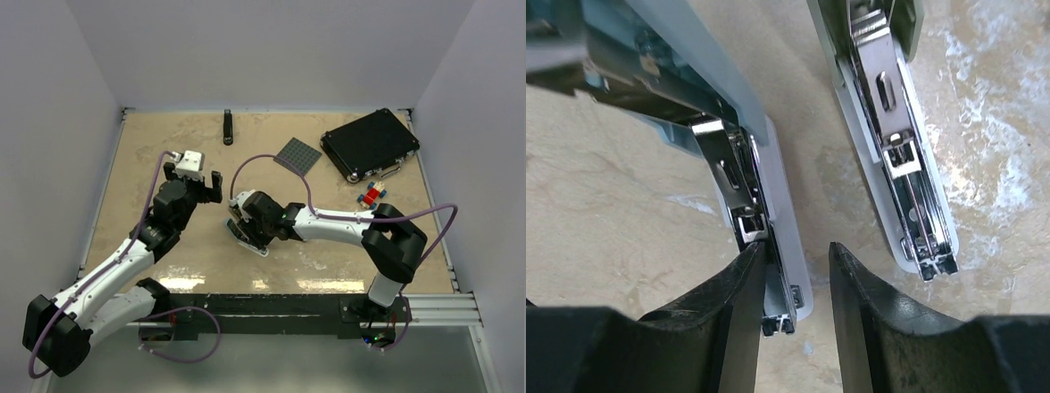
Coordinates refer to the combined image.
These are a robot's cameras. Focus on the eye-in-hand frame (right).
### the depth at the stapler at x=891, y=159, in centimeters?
13.1 cm

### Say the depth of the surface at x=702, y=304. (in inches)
3.2 in

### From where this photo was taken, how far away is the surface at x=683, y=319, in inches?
2.7 in

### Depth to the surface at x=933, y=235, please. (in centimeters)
13.9 cm

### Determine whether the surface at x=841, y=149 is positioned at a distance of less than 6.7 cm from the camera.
no

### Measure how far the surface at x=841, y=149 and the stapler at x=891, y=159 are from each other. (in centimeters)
3.1 cm

